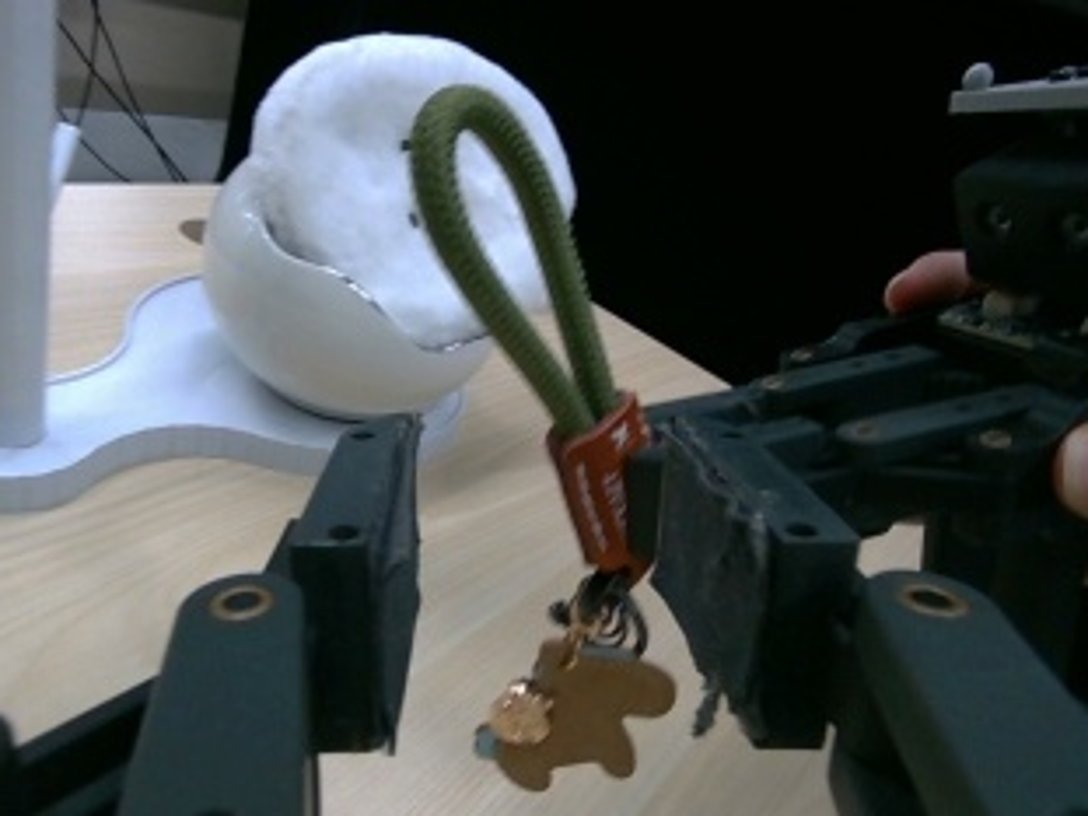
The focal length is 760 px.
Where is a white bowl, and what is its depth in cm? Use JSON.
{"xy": [309, 330], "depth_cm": 28.3}
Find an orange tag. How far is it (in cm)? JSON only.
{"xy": [592, 453], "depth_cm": 14.3}
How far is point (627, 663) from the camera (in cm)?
17.4
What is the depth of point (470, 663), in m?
0.265
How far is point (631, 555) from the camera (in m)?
0.150
